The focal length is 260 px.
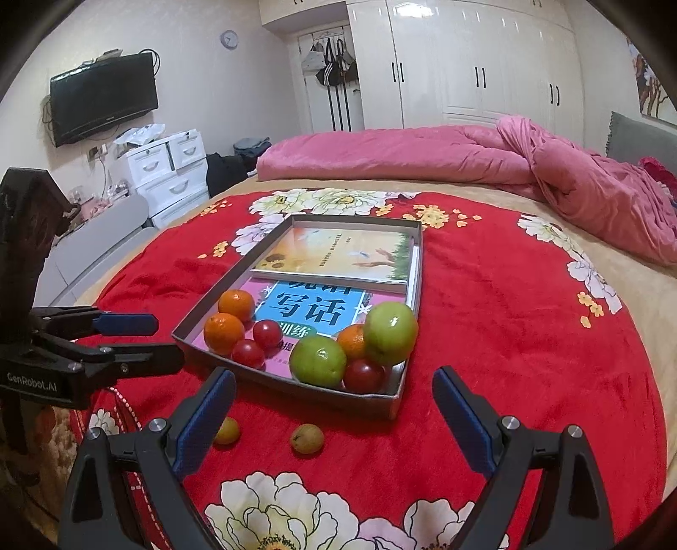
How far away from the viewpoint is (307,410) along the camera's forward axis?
192mm

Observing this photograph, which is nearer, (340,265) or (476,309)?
(476,309)

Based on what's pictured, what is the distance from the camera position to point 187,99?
132.8cm

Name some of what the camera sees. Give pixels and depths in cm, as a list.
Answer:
- red floral blanket [507,339]: 21.4 cm
- red tomato [364,375]: 17.9 cm

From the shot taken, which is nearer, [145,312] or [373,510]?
[373,510]

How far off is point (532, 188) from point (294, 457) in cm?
82.4

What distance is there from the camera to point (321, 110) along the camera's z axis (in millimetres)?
2734

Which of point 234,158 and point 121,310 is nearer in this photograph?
point 121,310

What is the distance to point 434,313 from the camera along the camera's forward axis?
0.832ft

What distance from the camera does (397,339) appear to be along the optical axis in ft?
0.55

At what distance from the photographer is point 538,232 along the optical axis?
338 mm

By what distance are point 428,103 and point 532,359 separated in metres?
2.61

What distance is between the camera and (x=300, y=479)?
0.15 metres

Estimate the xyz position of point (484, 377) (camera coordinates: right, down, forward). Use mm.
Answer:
(125, 68, 186)

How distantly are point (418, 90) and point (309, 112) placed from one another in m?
1.58

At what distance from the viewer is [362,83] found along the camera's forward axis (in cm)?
191.9

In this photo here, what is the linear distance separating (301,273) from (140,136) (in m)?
1.45

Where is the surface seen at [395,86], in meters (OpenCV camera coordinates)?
(0.572, -2.011, 1.844)
